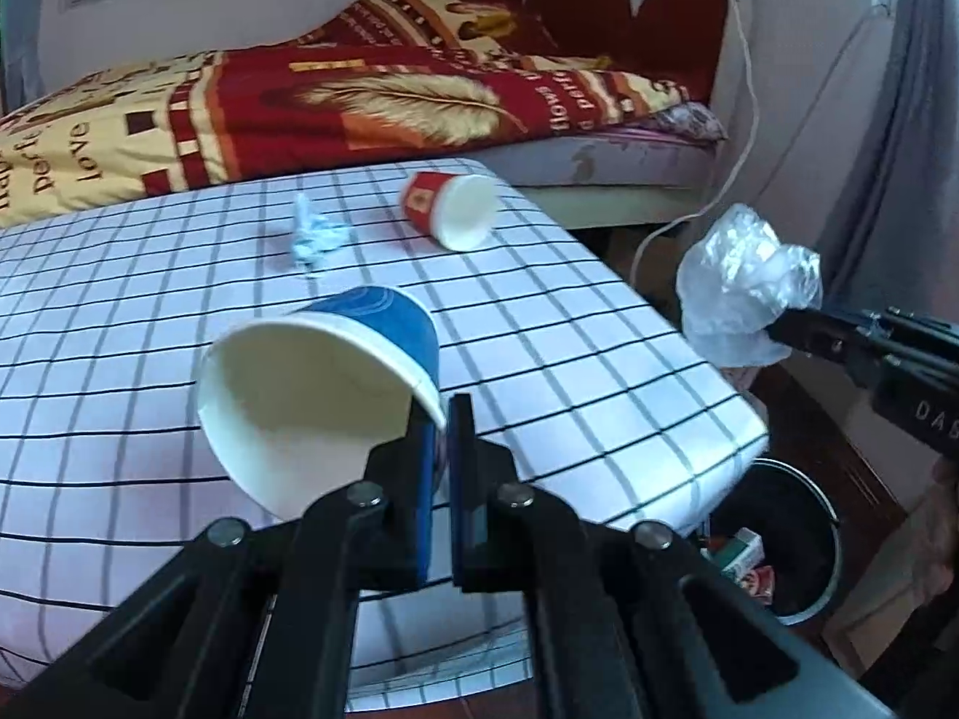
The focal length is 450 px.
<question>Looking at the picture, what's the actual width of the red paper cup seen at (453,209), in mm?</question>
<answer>I'd estimate 89 mm.</answer>
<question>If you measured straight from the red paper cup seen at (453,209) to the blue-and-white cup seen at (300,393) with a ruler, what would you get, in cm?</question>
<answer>Straight line: 27.5 cm.</answer>
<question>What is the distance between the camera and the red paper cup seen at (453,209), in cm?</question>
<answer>The camera is 38.5 cm from the red paper cup seen at (453,209).</answer>
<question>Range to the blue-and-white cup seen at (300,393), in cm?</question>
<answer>I'd say 13.8 cm.</answer>
